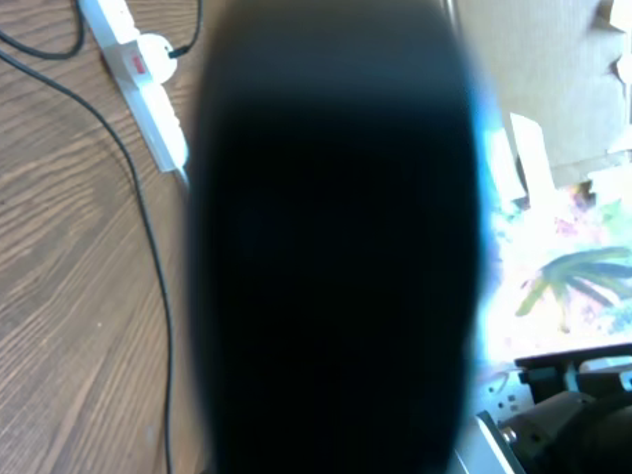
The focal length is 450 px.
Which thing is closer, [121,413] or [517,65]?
[121,413]

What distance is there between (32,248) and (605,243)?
1.12 m

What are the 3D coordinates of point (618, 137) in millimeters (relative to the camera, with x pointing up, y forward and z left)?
(202, 903, -615)

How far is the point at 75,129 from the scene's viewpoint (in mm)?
408

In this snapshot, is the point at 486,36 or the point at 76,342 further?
the point at 486,36

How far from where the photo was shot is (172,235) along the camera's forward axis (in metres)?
0.53

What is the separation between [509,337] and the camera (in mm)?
1187

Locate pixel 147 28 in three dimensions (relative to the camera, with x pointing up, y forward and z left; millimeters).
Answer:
(278, 591, 224)

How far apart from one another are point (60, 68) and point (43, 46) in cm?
2.2

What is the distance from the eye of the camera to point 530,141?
916mm

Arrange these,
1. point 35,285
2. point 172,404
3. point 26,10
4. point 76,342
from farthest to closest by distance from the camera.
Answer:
point 172,404, point 26,10, point 76,342, point 35,285

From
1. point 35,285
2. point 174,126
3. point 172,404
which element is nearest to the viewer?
point 35,285

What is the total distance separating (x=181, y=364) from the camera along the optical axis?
19.43 inches

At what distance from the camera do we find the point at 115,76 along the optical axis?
48.7 cm

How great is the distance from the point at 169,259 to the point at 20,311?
0.21 metres

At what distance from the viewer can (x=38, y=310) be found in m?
0.32

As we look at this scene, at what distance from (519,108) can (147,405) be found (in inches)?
32.93

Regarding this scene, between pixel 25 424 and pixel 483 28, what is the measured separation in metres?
0.92

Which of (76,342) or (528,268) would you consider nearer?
(76,342)

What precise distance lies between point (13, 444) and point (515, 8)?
941 mm

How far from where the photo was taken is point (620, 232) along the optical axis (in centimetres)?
101.3

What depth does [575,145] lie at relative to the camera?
3.008 feet

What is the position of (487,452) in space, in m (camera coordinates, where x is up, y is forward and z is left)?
(-0.076, 0.159, -0.061)
